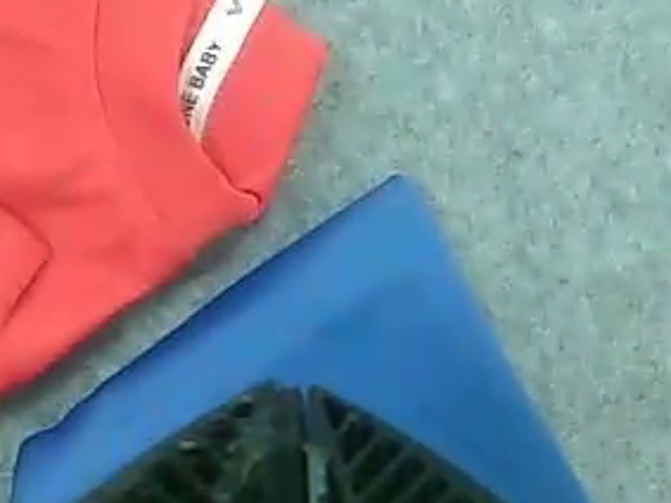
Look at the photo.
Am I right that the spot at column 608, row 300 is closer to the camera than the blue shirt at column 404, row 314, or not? no
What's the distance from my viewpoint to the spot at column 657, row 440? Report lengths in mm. 359 millimetres, roughly.
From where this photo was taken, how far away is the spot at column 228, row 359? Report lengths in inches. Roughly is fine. That's 11 inches.
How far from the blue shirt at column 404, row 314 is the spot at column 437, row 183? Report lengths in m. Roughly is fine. It's about 0.05 metres.
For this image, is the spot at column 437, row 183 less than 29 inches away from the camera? yes
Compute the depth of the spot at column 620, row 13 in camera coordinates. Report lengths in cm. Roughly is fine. About 33 centimetres.
